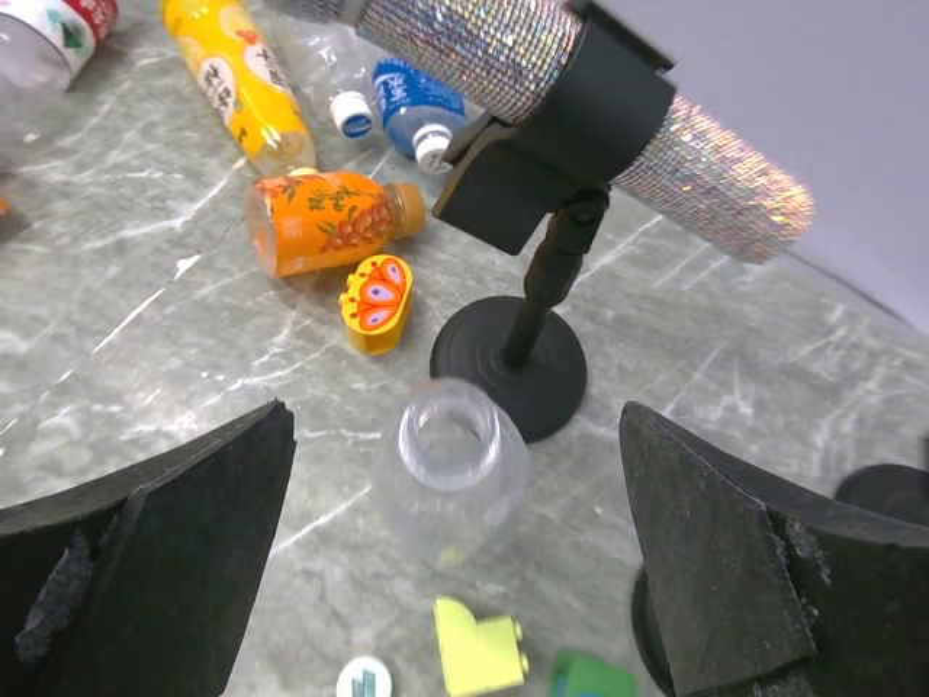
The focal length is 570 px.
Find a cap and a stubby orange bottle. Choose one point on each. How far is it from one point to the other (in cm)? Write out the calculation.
Cap: at (350, 109), depth ≈ 44.0 cm
Stubby orange bottle: at (314, 221), depth ≈ 36.4 cm
Difference in the image plane ≈ 10.3 cm
Depth difference = 44.0 - 36.4 = 7.6 cm
Distance = sqrt(difference in the image plane^2 + depth difference^2) = sqrt(10.3^2 + 7.6^2) = 12.8 cm
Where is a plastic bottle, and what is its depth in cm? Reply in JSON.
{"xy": [327, 58], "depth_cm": 46.7}
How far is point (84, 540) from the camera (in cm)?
7.1
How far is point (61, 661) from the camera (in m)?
0.070
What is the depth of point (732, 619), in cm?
8.3
